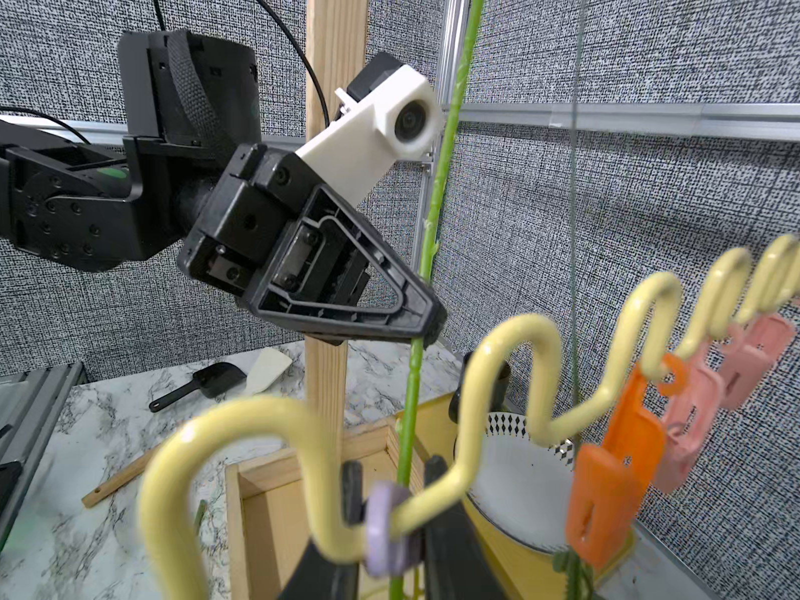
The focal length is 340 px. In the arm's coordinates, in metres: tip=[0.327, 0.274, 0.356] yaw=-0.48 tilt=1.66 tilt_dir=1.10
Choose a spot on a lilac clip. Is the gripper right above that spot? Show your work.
Lilac clip: pixel (382, 525)
Going straight down, the gripper lands: below the image
Error right in the image ≈ -0.004 m
Error up in the image ≈ -0.021 m, after correcting for the viewing angle (in raw pixels, the point is above the landing spot)
Image right, in the arm's axes = (cos(yaw), sin(yaw)) = (cos(-0.48), sin(-0.48)) = (0.887, -0.462)
Image up, in the arm's axes = (-sin(yaw), cos(yaw)) = (0.462, 0.887)
Move = error right × image right + error up × image up = -0.004 × (0.887, -0.462) + (-0.021) × (0.462, 0.887) = (-0.013, -0.017) m
Target = tip + move = (0.327, 0.274) + (-0.013, -0.017) = (0.314, 0.257) m
Distance to move = √((-0.013)² + (-0.017)²) = 0.021 m
Lined up (within 0.02 m)? 0.021 ≥ 0.02, so no
